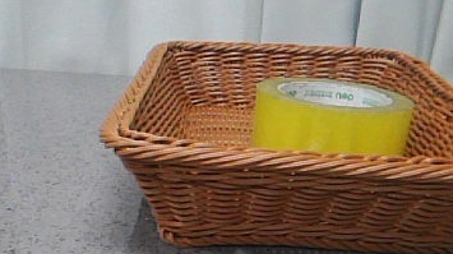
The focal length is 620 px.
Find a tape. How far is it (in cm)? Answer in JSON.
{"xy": [329, 116], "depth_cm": 39.6}
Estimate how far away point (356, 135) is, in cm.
40.0
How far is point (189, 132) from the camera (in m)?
0.532
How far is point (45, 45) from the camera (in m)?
0.756
